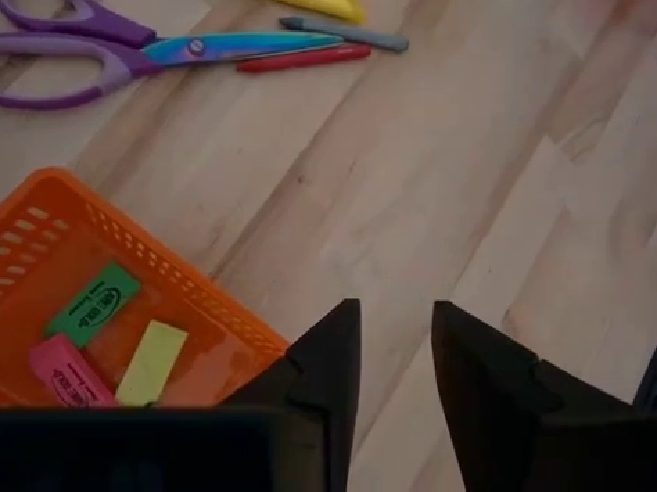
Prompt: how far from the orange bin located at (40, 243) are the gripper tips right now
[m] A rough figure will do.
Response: My estimate: 0.19 m.

